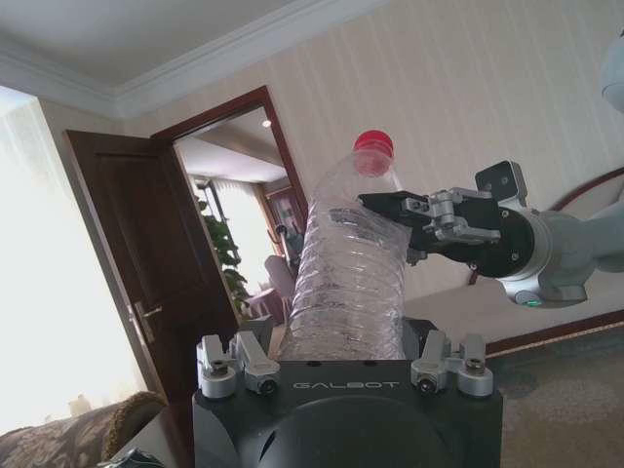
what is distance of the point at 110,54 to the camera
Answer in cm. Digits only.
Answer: 227.4
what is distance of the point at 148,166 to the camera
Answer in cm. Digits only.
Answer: 251.2
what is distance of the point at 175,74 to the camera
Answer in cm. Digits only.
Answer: 262.7
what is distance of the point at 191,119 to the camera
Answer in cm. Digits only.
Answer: 261.6
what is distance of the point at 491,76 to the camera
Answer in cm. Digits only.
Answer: 229.2
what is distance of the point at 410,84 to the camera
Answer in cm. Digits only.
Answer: 238.1
